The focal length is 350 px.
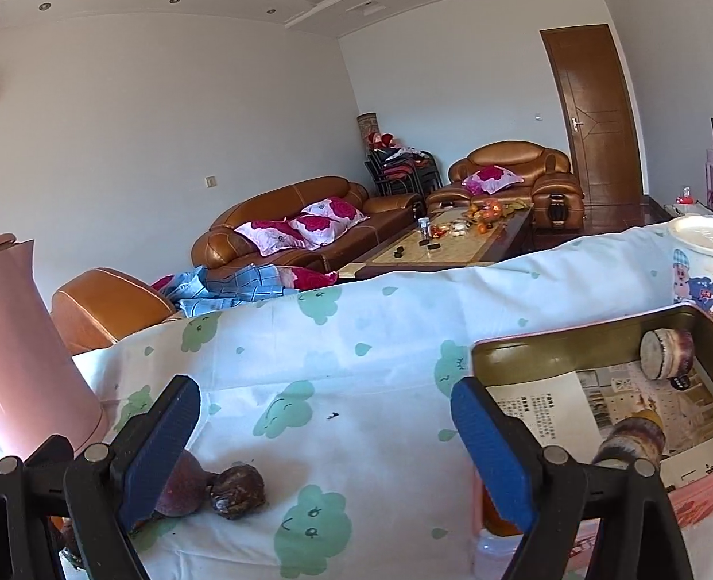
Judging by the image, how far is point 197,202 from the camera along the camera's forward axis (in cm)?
257.2

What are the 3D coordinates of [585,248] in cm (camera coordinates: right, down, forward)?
(23.0, -3.9, 29.6)

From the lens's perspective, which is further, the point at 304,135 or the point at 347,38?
the point at 347,38

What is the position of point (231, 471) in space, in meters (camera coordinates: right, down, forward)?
(-0.077, 0.116, 0.193)

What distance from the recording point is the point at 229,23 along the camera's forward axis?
2.644 meters

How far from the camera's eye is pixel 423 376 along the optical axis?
0.285 metres

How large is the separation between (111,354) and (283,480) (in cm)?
29.1

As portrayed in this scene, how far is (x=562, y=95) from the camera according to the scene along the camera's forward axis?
3062 millimetres

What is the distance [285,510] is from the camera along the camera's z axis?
0.184m

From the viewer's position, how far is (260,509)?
18.5 centimetres

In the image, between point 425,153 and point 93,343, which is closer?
point 93,343

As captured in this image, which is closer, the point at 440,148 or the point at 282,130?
the point at 282,130

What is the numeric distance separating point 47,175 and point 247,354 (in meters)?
2.424

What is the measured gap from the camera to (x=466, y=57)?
3.392 metres

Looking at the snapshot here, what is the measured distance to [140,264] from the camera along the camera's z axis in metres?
2.194

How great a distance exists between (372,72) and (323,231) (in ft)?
9.342

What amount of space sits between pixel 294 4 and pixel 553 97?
9.952 ft
